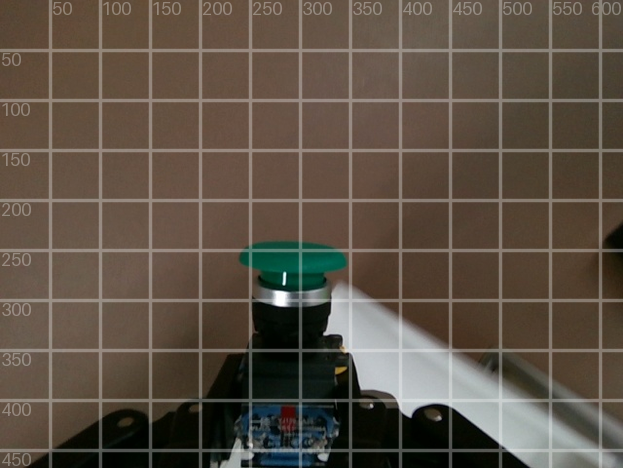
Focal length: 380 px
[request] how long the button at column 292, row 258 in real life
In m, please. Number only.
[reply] 0.034
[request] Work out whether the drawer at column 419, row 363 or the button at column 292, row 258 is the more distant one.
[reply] drawer
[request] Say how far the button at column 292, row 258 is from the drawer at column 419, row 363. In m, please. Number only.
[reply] 0.266
